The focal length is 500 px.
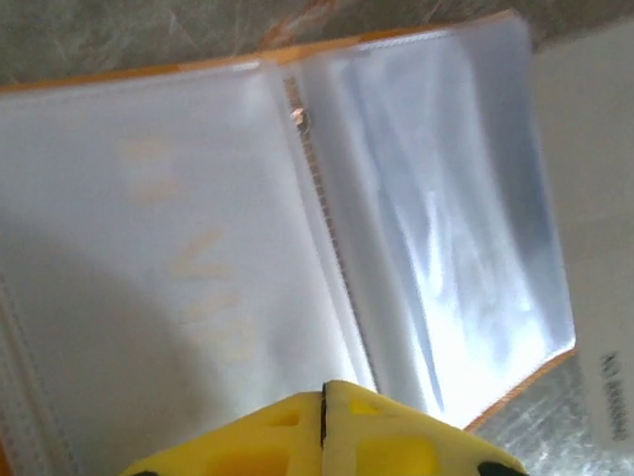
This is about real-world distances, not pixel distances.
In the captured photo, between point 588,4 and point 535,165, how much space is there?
0.07m

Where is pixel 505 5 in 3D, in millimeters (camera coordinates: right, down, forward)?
(58, -72, 150)

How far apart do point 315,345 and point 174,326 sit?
0.097ft

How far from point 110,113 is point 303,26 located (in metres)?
0.05

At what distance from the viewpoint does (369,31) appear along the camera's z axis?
0.12 m

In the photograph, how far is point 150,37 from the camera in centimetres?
9.7

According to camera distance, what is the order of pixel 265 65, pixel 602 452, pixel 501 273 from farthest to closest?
pixel 602 452, pixel 501 273, pixel 265 65

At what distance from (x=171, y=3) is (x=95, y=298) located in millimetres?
60

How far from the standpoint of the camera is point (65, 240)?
0.289 feet

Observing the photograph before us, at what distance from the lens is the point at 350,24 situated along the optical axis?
121 millimetres

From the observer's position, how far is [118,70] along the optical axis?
0.309 ft

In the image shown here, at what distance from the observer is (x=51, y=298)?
88mm

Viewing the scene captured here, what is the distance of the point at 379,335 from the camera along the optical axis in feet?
0.38

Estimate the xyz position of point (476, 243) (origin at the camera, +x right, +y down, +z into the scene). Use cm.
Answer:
(4.2, 0.1, 13.2)

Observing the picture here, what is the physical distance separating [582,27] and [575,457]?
0.482ft

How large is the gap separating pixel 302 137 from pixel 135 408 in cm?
6.5

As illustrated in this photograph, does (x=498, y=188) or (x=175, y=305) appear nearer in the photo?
(x=175, y=305)

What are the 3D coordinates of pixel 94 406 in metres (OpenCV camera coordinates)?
(-0.041, 0.031, 0.092)

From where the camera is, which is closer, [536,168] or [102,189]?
[102,189]

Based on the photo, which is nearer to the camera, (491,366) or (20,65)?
(20,65)

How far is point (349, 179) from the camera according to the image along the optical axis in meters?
0.12

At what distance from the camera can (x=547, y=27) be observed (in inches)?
6.30

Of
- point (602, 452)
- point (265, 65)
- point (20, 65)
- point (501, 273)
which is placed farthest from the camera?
point (602, 452)
